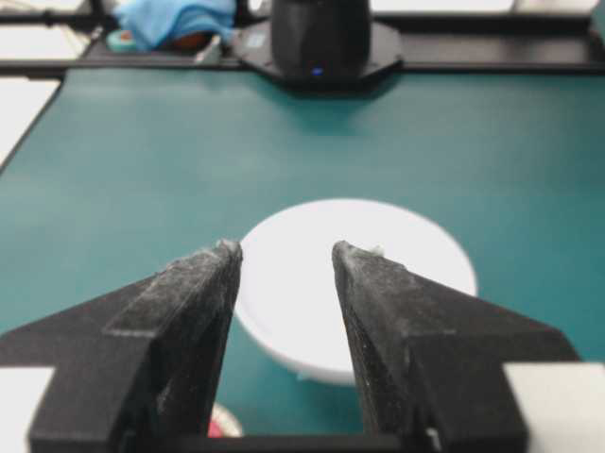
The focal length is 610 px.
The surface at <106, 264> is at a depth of 48 cm.
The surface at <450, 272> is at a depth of 40 cm.
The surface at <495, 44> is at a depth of 83 cm.
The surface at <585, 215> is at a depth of 54 cm.
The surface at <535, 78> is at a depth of 76 cm.
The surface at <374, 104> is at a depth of 69 cm.
